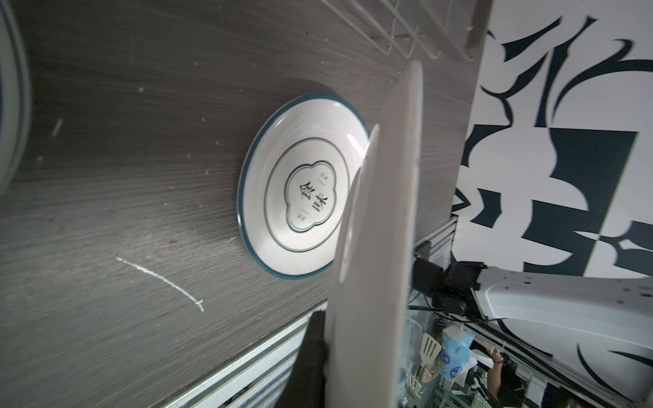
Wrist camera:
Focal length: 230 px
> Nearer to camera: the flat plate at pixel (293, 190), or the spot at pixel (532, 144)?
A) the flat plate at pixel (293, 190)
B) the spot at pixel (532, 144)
A
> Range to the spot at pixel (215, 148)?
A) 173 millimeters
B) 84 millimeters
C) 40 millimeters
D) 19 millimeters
A
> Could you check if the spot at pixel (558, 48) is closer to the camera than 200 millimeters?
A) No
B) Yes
A
